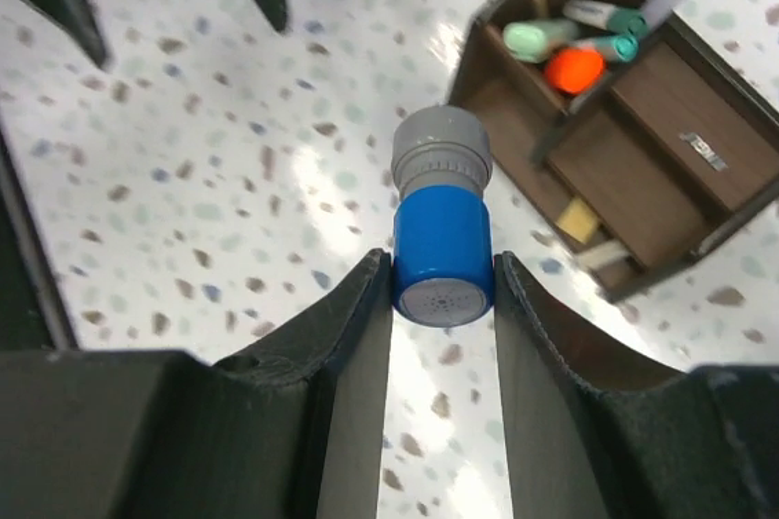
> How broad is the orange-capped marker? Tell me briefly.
Measured across, the orange-capped marker comes to 1.1 inches.
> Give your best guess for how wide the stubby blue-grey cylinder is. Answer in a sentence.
Side to side, the width of the stubby blue-grey cylinder is about 1.0 inches.
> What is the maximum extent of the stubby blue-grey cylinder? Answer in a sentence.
Physically, the stubby blue-grey cylinder is about 2.6 inches in length.
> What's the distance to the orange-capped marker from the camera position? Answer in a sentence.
The camera sees the orange-capped marker at a depth of 11.6 inches.
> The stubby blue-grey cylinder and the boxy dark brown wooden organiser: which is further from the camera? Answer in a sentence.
Of the stubby blue-grey cylinder and the boxy dark brown wooden organiser, the camera is farther from the boxy dark brown wooden organiser.
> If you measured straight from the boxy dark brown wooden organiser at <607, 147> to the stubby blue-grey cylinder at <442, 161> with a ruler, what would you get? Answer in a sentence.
A string stretched from the boxy dark brown wooden organiser at <607, 147> to the stubby blue-grey cylinder at <442, 161> would measure 8.2 inches.
